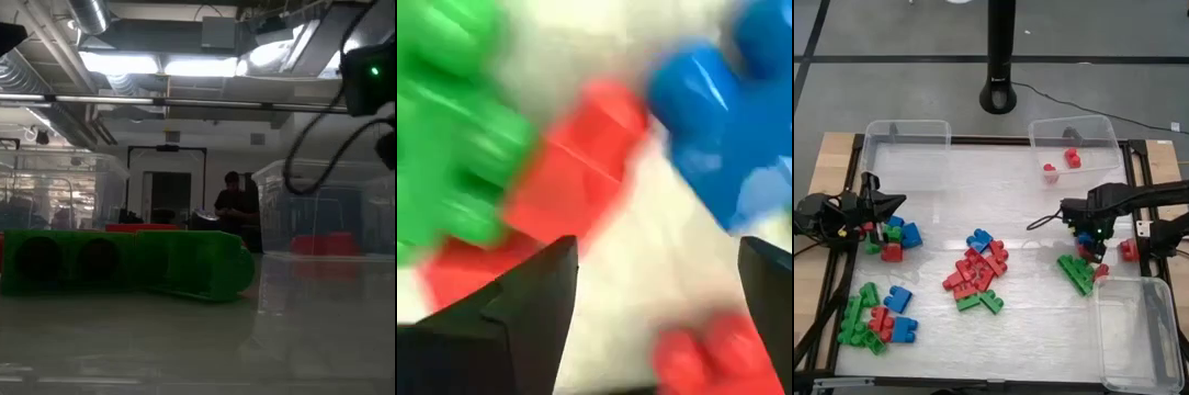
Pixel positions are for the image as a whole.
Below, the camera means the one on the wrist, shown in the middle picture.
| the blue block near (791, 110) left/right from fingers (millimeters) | 38 right |
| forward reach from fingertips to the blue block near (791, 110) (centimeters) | 1.1 |
